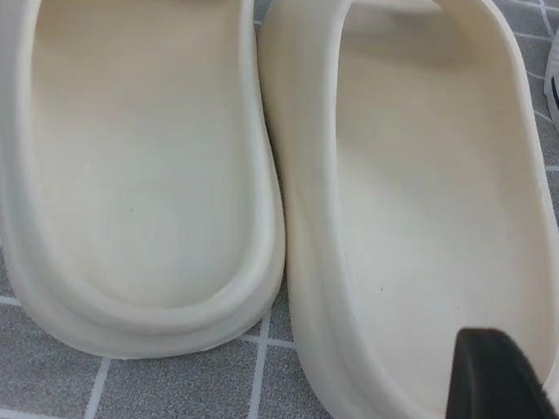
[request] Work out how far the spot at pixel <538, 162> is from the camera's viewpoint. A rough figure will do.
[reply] 26 cm
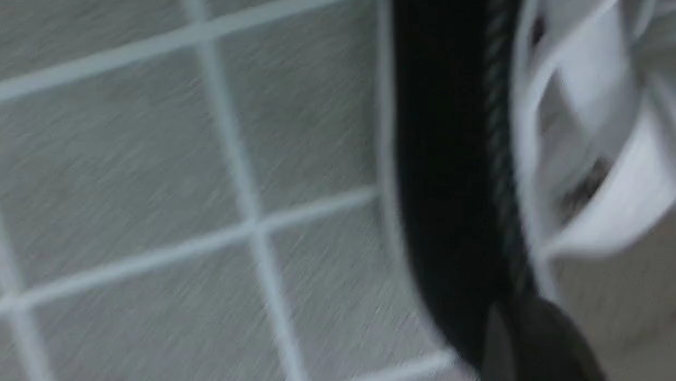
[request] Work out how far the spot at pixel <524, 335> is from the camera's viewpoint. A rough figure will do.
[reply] 11 cm
